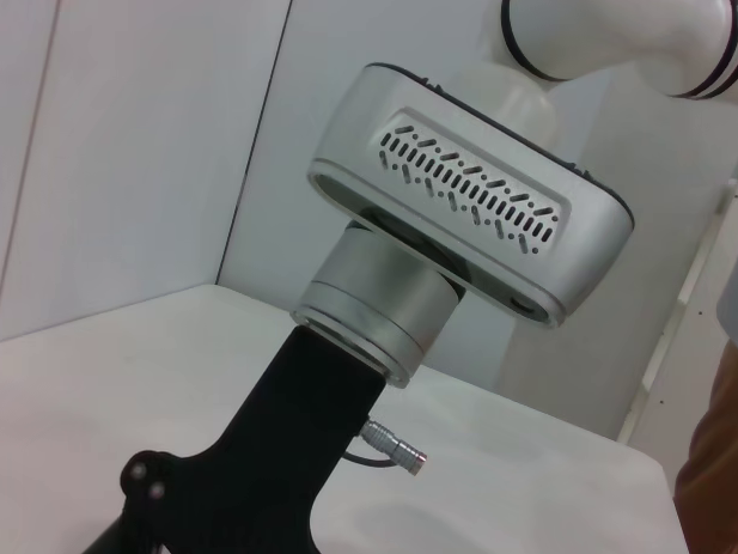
Measure how far the surface at [400, 416] and the surface at [404, 436] are from each other. (in inches)

1.6 inches

Measure how far the surface at [584, 507] and the surface at [235, 50] are from each other. (in inches)

22.5 inches

Measure how far the surface at [298, 153] and the surface at [535, 354] are from each other. (in inches)

42.3 inches

Camera-wise, the surface at [404, 436] or the surface at [298, 153], which is closer?

the surface at [404, 436]

Estimate the distance from the camera to the surface at [535, 354]. (in inches)

70.6 inches

